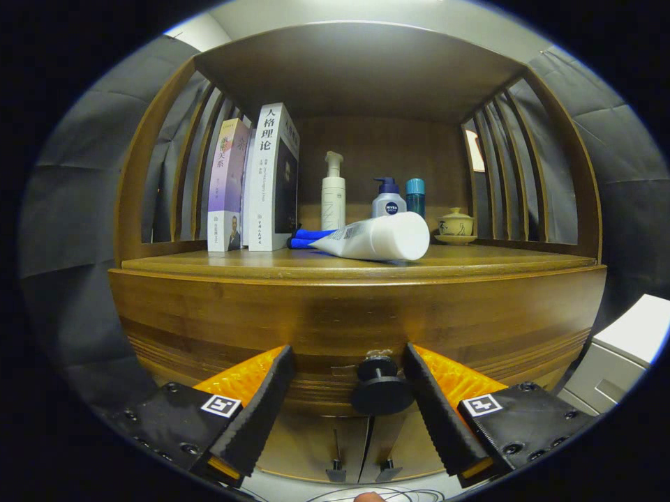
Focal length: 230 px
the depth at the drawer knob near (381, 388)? roughly 107 millimeters
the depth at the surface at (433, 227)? roughly 481 millimeters
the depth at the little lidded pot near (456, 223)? roughly 383 millimeters
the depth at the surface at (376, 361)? roughly 130 millimeters
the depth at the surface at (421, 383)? roughly 98 millimeters
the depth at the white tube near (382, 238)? roughly 158 millimeters
